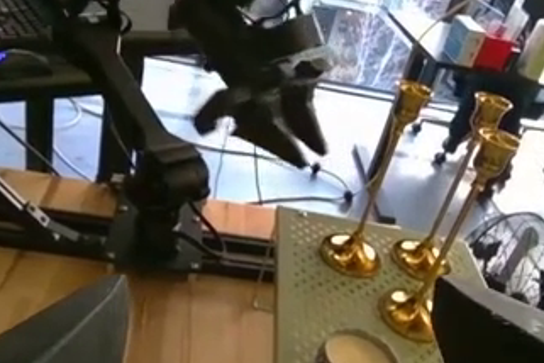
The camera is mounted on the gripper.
The up/down offset of the marbled bowl at pixel (355, 355) from the tool axis, in the gripper's own frame, is 20 centimetres down.
Seen from the wrist camera, the marbled bowl at pixel (355, 355) is offset from the fingertips by 8 centimetres right.
The approach-axis offset between the TCP and the marbled bowl at pixel (355, 355) is 26 centimetres.
